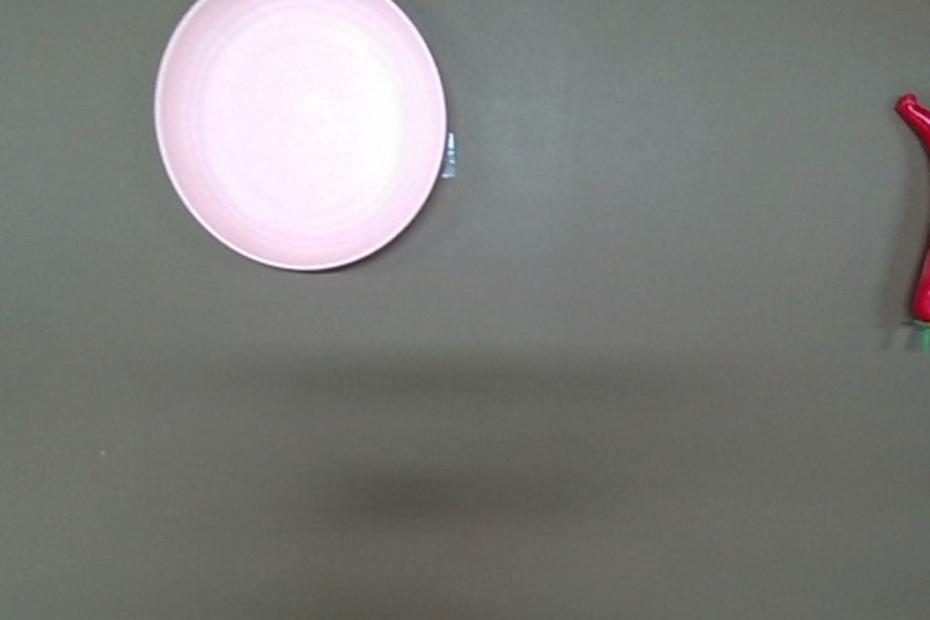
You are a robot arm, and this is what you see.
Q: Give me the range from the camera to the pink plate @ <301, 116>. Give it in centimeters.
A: Its depth is about 50.1 cm.
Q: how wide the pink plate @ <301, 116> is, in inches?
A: That'd be about 7.9 in.
